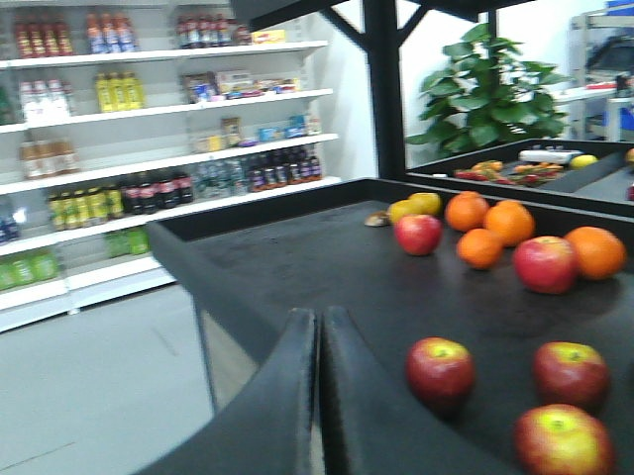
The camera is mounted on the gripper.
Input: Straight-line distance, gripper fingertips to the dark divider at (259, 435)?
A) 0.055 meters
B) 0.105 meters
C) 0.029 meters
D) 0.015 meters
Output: A)
